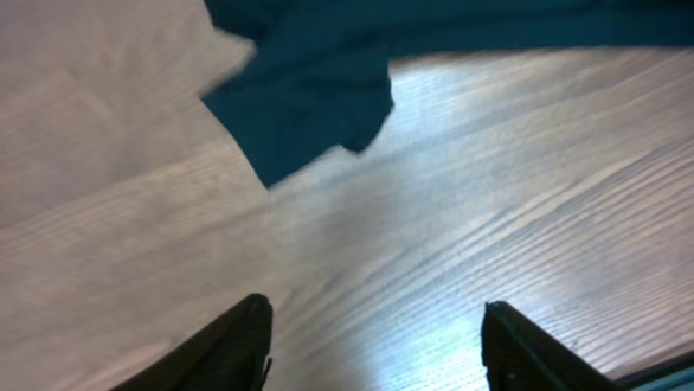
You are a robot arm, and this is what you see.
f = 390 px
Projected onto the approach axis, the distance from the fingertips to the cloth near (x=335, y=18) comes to 12.6 inches.
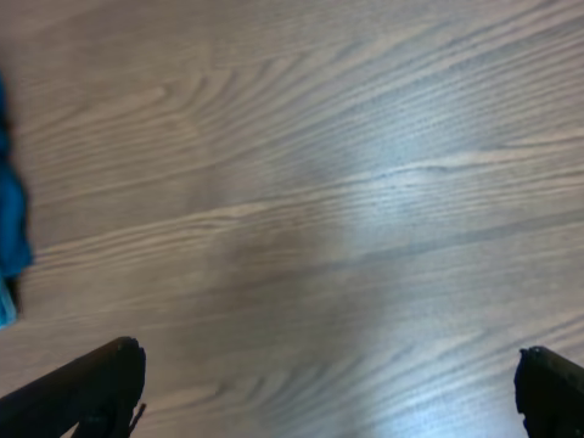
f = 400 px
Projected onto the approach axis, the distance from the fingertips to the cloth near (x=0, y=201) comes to 9.7 inches.
